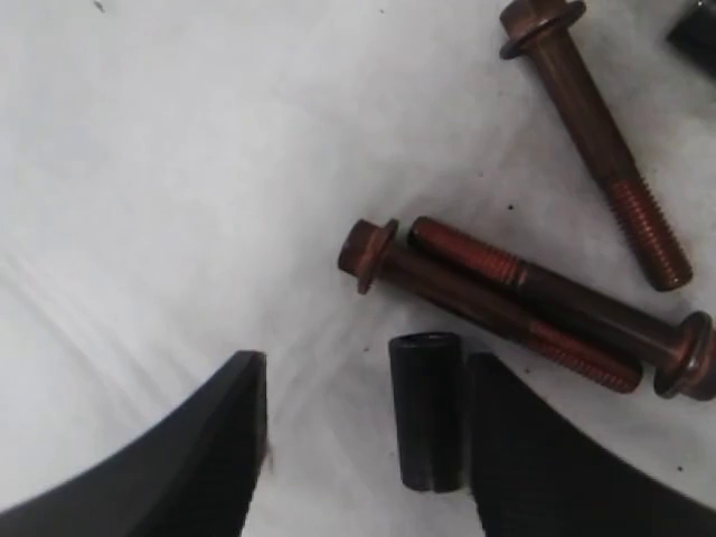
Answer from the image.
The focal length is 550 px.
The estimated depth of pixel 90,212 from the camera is 16 cm.
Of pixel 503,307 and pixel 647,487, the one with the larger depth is pixel 503,307.
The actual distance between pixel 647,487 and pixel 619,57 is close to 10 cm.
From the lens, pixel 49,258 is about 17 cm away.
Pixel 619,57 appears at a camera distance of 13 cm.
